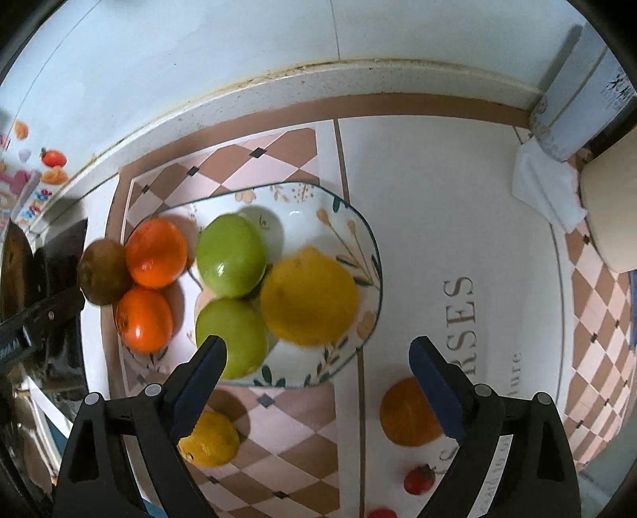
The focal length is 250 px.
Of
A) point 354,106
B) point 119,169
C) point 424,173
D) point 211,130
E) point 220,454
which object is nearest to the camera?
point 220,454

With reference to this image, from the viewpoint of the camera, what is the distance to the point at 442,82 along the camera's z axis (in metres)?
0.187

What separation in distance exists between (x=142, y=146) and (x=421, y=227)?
1.166 feet

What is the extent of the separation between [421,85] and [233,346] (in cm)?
30.9

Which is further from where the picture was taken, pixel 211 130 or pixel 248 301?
pixel 211 130

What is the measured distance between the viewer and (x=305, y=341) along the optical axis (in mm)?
140

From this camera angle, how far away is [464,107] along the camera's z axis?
200 mm

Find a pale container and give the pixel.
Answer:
(613, 215)

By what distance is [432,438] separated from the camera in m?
0.127

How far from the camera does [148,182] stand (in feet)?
0.827

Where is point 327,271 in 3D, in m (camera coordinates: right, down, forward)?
(0.006, 0.001, 0.135)

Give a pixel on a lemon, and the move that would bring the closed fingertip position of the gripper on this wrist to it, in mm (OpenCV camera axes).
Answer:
(210,438), offset (-86, 98, 20)

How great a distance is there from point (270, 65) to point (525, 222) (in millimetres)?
301

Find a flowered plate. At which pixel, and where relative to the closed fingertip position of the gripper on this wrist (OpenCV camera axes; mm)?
(359, 222), offset (29, -70, 42)

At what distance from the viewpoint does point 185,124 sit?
23.0cm

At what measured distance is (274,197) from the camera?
19.2 cm

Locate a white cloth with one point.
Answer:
(546, 187)

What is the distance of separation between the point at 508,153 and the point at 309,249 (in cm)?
24.5

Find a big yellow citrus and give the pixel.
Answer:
[310, 296]

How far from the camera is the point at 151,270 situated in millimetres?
172

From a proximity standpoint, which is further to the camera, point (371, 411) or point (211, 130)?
point (211, 130)

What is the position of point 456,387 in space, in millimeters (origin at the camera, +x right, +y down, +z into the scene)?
(49, 41, 69)
